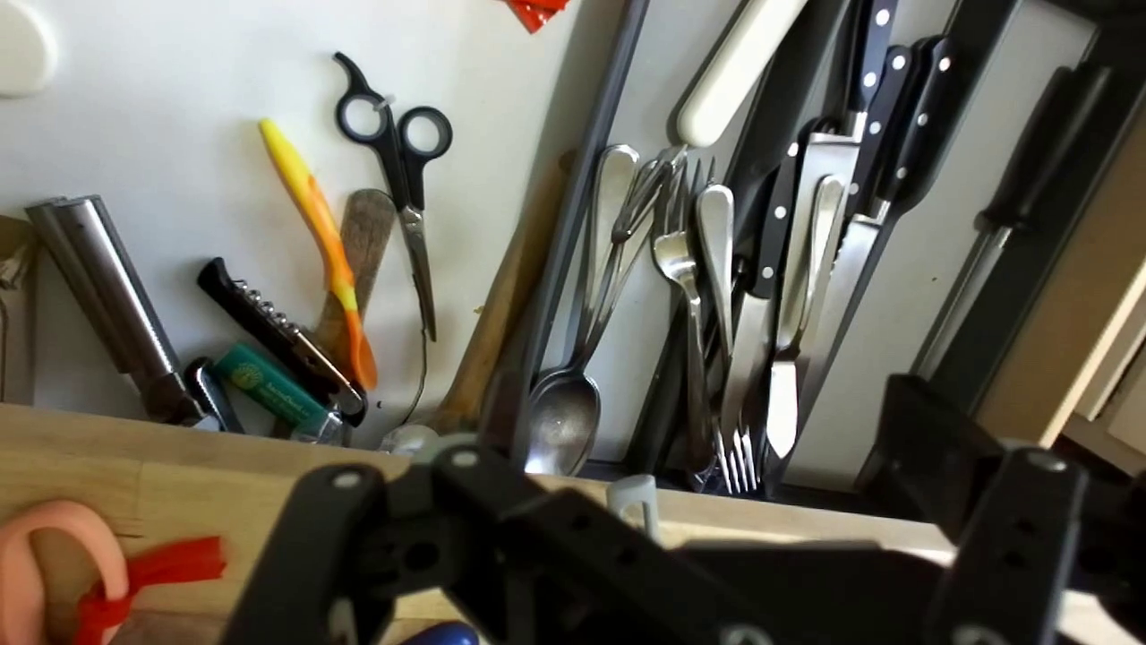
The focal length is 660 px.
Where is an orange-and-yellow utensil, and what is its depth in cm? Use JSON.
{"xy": [313, 210], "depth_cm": 36.6}
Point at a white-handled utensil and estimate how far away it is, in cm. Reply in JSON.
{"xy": [739, 76], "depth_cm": 36.7}
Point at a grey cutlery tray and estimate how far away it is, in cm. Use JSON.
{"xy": [585, 161], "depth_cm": 37.1}
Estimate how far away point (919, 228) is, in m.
0.455
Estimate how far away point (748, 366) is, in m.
0.450
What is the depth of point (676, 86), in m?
0.385
